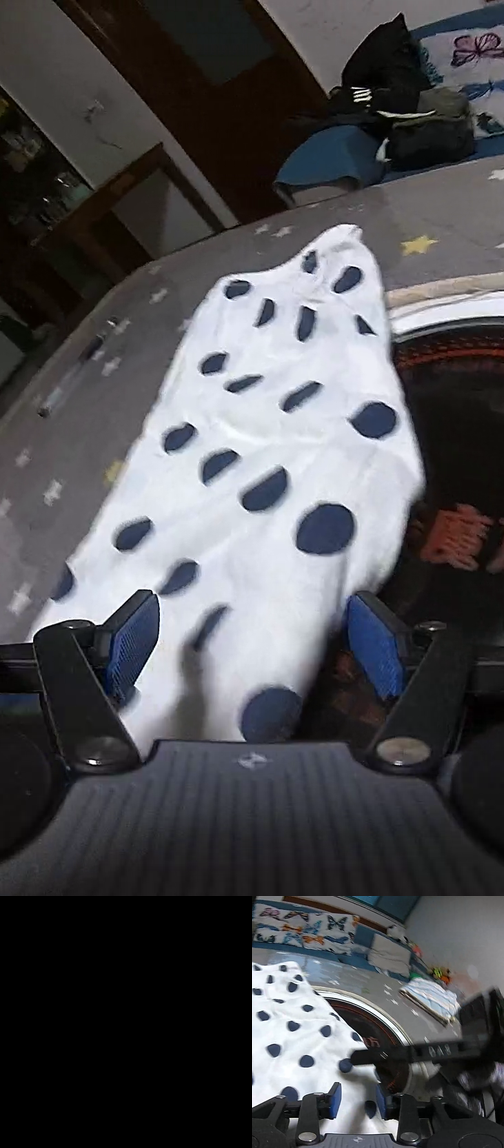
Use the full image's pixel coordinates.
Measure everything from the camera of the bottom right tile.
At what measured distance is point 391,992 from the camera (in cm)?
54.4

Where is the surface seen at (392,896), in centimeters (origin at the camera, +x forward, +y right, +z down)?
(242.3, 31.7, -216.3)

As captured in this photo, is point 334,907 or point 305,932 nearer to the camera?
point 305,932

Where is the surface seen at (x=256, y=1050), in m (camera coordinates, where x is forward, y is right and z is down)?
(0.157, -0.133, 0.028)

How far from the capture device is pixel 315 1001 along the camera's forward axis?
29.1 centimetres

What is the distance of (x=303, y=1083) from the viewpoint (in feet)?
0.55

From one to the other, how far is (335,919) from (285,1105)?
6.292 ft

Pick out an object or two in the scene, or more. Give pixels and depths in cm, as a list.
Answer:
- folded light blue cloth (430, 997): 59.8 cm

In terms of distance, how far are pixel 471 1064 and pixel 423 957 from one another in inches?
104.23

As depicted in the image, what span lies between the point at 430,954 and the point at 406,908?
1101 mm

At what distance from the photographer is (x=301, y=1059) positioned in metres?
0.19

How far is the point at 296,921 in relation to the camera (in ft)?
4.49

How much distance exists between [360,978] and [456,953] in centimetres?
208.3

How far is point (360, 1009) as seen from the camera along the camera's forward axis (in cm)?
37.3

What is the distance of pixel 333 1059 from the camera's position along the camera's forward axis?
0.22 meters

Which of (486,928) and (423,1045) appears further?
(486,928)

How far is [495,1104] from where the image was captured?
0.18 meters

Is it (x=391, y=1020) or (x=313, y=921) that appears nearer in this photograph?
(x=391, y=1020)
